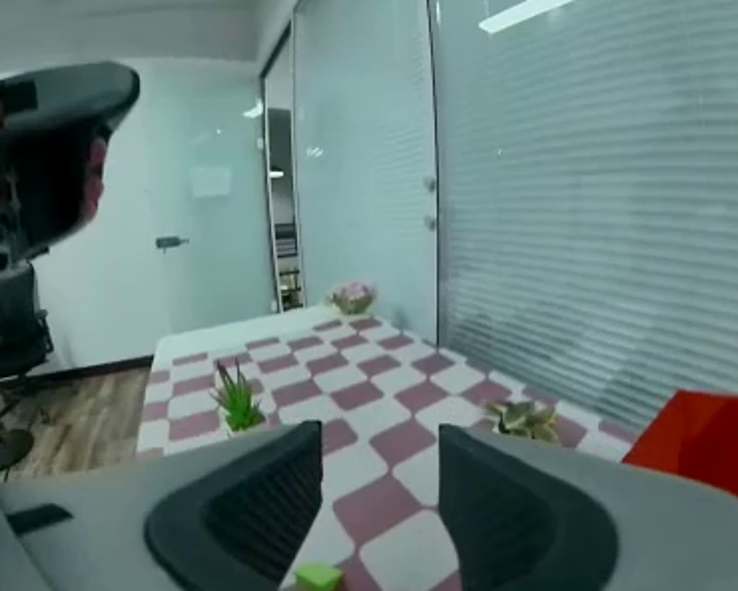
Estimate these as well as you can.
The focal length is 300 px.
Q: Please determine how far apart point (140, 220) and the point seen at (336, 356) are.
A: about 84.5in
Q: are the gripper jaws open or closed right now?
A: The gripper jaws are open, with a gap between them.
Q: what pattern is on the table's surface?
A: Pinkish-purple and white checks
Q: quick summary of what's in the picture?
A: A gripper's two dark jaws reach over a table with small plants, a green block and a red object on it, in a room with glass walls.
Q: quick q: the point seen at (336, 356) under 19in from the cam? Return a boolean.
A: false
Q: Quick one: depth of point (264, 160)?
A: about 87.6in
Q: Are the camera and point (340, 148) less than 80in apart? Return a boolean.
A: true
